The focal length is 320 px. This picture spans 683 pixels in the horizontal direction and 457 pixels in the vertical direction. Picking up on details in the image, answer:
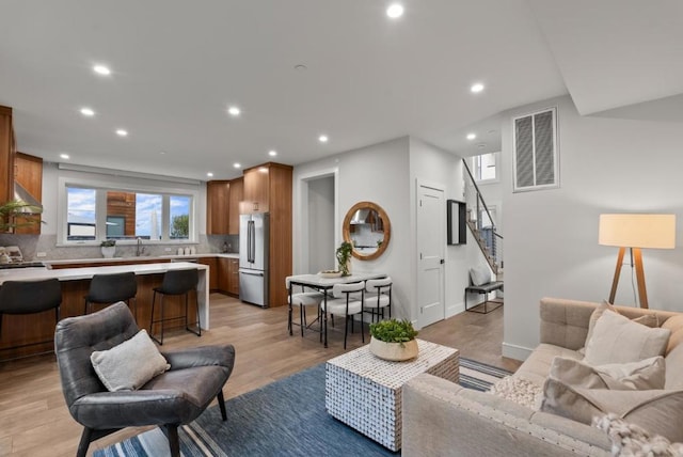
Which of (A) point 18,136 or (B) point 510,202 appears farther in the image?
(A) point 18,136

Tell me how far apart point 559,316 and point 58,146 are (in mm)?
6919

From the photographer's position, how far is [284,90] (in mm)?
3176

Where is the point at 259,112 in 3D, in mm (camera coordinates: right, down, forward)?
(-942, -1336, 3746)

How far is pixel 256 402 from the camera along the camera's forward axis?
261 cm

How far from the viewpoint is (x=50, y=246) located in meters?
6.02

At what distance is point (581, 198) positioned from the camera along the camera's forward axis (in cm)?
322

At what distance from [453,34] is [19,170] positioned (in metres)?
6.78

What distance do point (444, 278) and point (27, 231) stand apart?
6.99m

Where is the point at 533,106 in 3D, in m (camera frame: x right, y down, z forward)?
(2.05, -1.31, 3.48)

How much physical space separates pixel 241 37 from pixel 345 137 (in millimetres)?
2449

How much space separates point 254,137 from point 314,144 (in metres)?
0.90

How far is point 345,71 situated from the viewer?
2.80 metres

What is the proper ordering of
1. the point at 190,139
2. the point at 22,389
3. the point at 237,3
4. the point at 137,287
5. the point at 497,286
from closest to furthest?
the point at 237,3 < the point at 22,389 < the point at 137,287 < the point at 190,139 < the point at 497,286

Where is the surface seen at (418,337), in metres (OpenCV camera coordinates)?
(1.03, 1.46, 4.33)

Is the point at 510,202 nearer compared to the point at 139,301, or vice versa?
the point at 510,202

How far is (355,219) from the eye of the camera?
529cm

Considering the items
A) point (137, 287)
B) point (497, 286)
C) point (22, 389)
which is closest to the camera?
point (22, 389)

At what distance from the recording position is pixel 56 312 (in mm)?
3648

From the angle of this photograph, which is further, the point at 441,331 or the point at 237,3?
the point at 441,331

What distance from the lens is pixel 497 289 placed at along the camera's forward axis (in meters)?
6.71

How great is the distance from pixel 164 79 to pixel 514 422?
137 inches

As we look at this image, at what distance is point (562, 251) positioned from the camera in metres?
3.31
